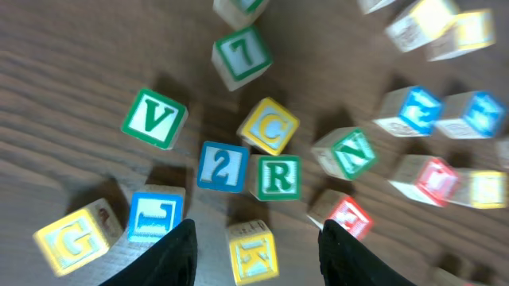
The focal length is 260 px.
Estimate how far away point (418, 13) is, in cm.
20.0
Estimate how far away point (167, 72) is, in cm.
19.0
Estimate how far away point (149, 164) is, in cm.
18.7
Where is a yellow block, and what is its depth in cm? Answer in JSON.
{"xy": [269, 126], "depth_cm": 17.4}
